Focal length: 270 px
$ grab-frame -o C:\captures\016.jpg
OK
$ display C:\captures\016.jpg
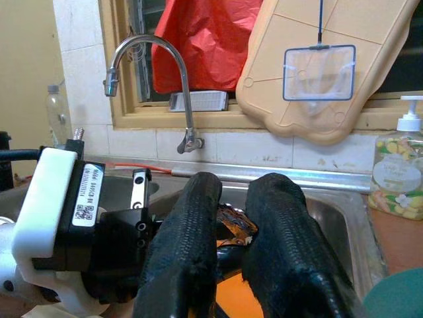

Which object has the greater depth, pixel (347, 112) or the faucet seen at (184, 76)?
faucet seen at (184, 76)
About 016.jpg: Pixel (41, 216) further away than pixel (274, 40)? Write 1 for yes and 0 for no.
0
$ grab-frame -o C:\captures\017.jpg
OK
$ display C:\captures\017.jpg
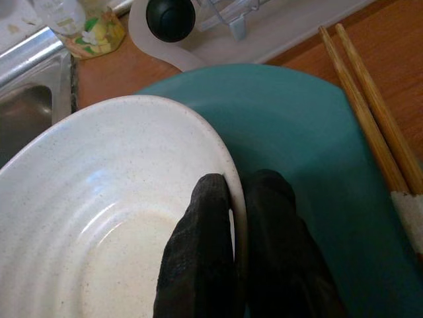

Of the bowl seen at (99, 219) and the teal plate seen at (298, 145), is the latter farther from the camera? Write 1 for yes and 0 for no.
0
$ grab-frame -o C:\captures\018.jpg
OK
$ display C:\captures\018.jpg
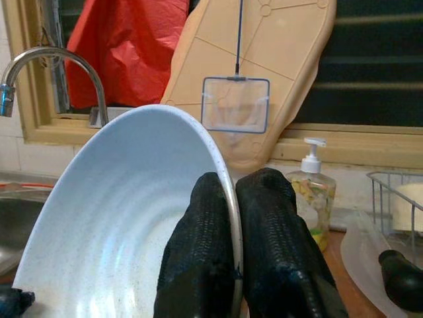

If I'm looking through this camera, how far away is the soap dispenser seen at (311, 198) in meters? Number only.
0.408
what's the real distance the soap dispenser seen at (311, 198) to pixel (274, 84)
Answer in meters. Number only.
0.235
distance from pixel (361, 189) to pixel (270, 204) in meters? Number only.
0.526
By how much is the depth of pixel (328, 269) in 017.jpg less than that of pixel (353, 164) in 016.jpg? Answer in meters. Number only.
0.483
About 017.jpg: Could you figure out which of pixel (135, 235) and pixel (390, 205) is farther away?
pixel (135, 235)
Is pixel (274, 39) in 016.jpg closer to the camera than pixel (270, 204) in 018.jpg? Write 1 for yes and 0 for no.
0
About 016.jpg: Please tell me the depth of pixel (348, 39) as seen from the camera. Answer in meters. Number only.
0.508
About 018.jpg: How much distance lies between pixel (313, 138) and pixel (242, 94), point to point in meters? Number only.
0.163
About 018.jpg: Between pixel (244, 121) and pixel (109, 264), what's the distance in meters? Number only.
0.381
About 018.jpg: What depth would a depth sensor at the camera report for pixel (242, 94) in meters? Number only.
0.503
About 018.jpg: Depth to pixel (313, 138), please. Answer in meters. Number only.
0.415
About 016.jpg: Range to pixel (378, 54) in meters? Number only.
0.495
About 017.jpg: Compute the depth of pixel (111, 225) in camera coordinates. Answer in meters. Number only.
0.163
